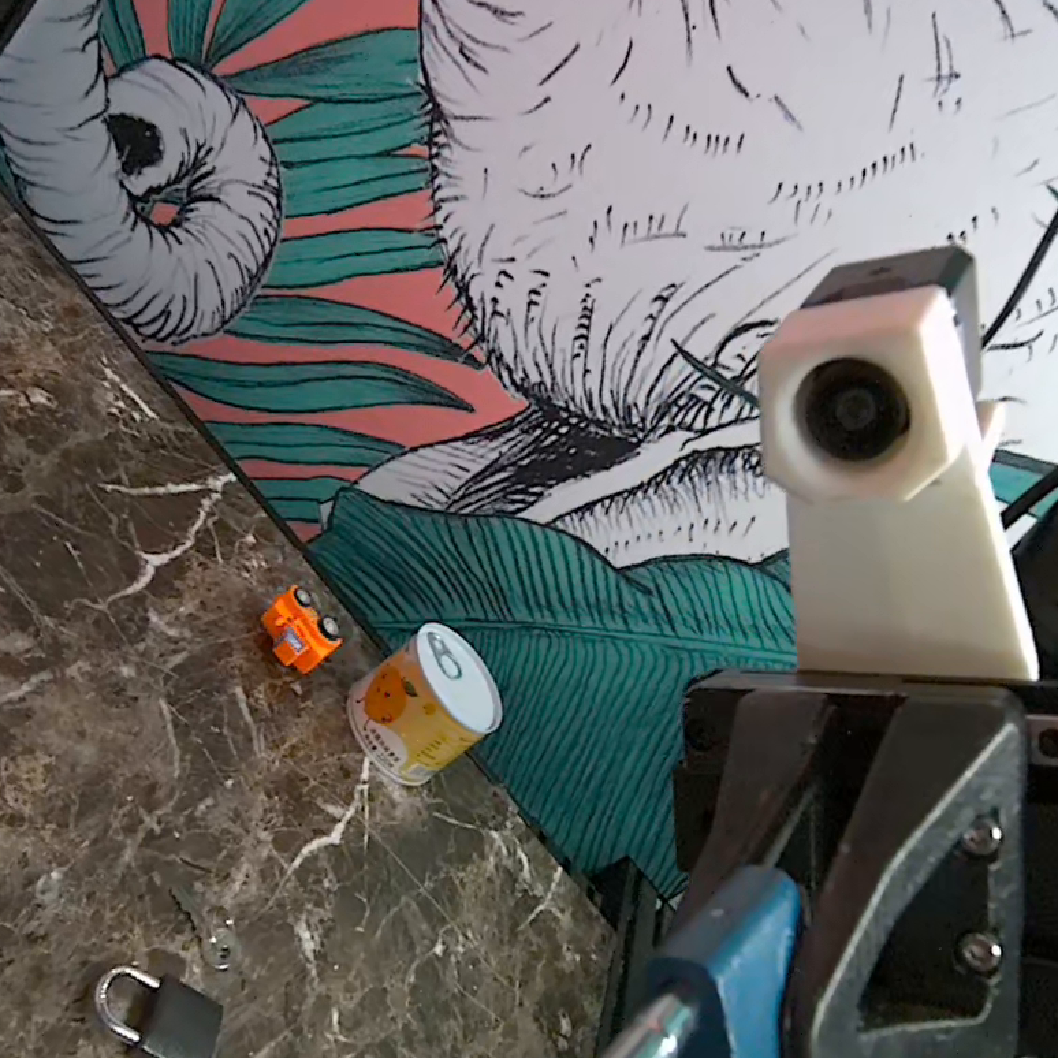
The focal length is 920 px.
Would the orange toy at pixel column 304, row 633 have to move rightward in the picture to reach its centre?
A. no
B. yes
B
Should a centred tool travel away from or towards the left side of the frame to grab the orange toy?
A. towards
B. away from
A
